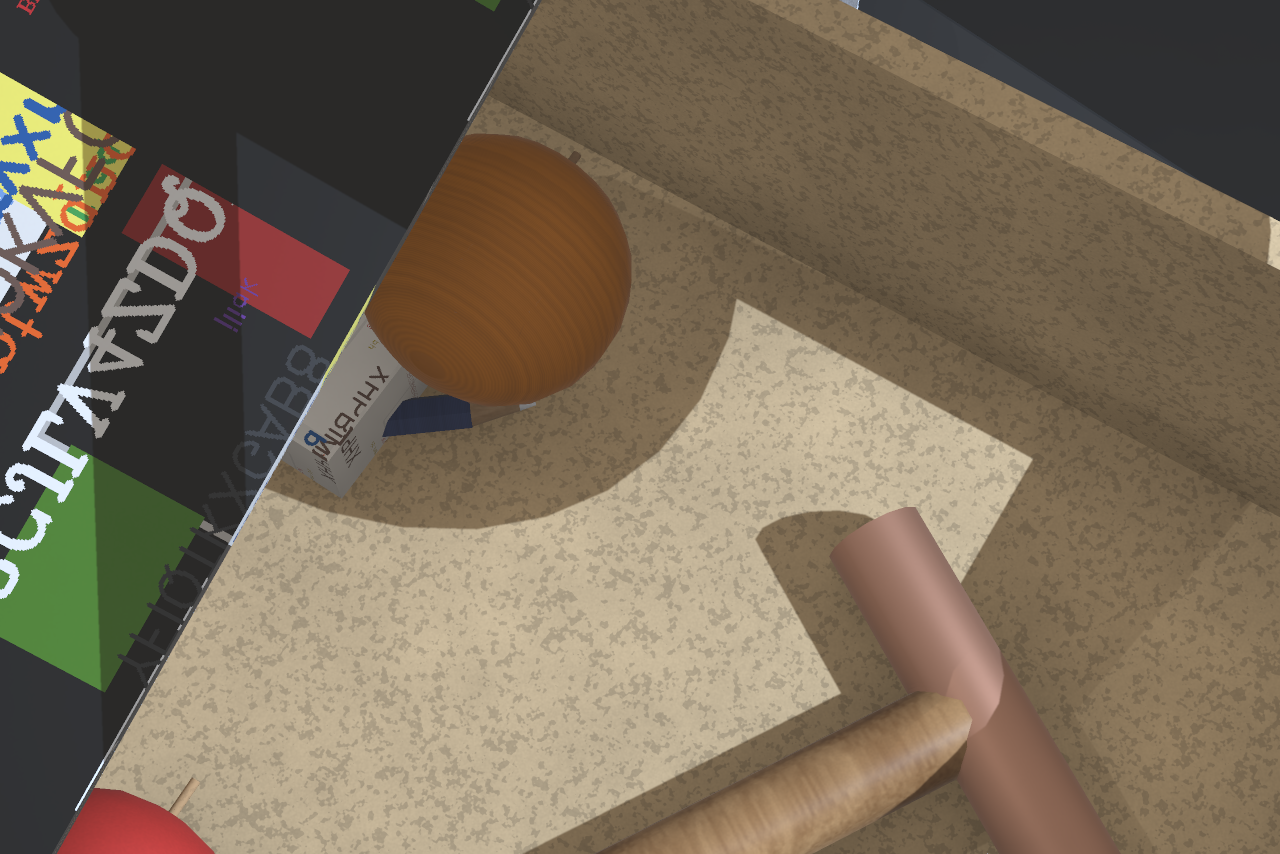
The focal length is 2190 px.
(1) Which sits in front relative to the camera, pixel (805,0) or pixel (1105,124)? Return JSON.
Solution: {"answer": "pixel (805,0)"}
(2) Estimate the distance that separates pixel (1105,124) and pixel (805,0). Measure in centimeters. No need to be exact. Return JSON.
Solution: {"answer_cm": 16}
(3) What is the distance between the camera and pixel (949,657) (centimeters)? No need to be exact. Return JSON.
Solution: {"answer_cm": 56}
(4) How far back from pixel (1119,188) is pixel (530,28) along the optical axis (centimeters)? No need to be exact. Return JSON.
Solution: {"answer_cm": 9}
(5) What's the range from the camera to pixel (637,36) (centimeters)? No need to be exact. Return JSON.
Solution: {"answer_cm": 57}
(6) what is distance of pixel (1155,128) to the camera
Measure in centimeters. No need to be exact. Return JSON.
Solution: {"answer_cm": 166}
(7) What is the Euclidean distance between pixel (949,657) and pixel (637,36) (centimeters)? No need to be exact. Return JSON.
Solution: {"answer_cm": 18}
